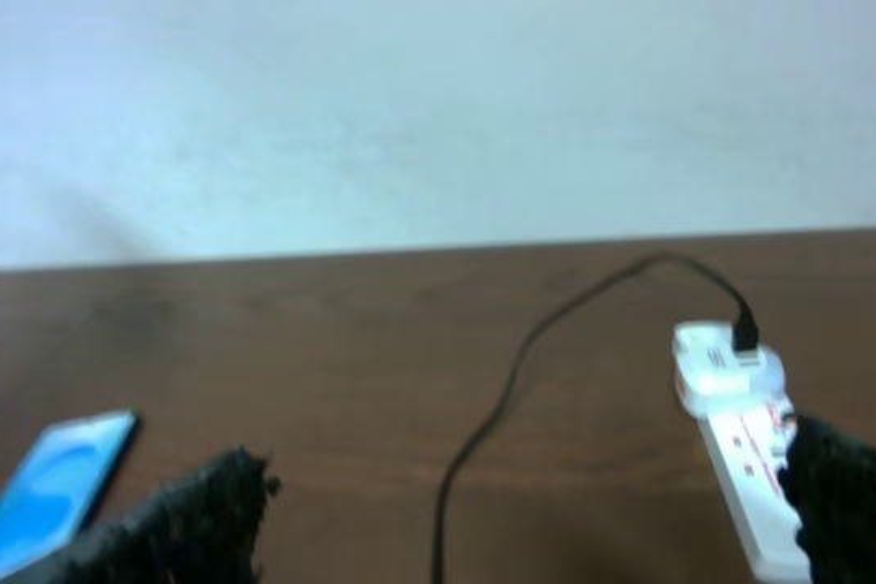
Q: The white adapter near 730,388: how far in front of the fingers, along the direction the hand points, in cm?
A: 22.1 centimeters.
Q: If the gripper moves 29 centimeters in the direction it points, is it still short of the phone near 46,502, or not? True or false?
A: False.
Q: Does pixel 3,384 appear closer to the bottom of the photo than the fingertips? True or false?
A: False.
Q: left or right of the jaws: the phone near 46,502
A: Left.
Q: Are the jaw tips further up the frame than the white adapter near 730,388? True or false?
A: False.
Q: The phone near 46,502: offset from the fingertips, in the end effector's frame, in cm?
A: 33.1 centimeters left; 22.4 centimeters down; 20.4 centimeters forward.
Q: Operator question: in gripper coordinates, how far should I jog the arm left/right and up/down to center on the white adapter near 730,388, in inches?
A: 5.9 inches right; 5.3 inches down.
